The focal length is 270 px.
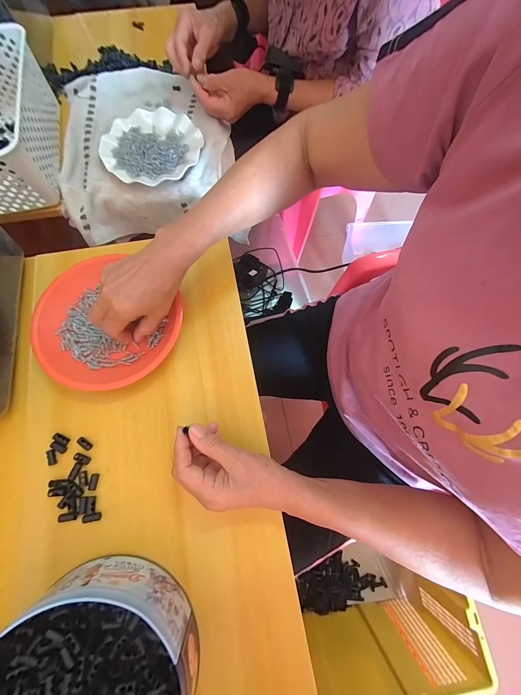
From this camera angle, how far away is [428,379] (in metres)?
0.213

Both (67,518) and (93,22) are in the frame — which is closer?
(67,518)

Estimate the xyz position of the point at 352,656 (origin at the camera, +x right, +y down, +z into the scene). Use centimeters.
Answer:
(20.0, 66.8, 57.3)

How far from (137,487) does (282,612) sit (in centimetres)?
21.7

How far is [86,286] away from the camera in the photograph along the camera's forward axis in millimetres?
391

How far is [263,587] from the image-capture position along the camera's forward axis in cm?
30.4

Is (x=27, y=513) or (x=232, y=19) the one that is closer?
(x=27, y=513)

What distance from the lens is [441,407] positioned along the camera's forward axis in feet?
0.679

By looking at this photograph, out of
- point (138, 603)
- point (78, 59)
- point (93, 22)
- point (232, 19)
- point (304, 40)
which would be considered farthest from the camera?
point (78, 59)

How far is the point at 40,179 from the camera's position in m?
0.447

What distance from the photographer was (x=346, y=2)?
0.409 metres

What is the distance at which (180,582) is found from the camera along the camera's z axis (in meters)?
0.296

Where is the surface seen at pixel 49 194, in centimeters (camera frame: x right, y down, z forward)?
(-37.2, -27.0, 46.7)

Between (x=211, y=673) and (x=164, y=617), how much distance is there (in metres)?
0.102

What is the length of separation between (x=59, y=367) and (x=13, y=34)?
2.000ft

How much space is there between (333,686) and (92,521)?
614 millimetres

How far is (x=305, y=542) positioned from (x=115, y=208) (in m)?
0.643

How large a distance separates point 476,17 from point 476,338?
0.189m

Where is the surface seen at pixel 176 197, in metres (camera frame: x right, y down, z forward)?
(-0.158, -0.282, 0.500)

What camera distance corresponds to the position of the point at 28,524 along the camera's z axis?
302mm

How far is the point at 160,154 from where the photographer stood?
1.592 ft

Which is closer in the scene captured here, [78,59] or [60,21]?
[60,21]

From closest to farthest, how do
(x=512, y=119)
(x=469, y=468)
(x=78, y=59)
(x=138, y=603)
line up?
1. (x=512, y=119)
2. (x=469, y=468)
3. (x=138, y=603)
4. (x=78, y=59)
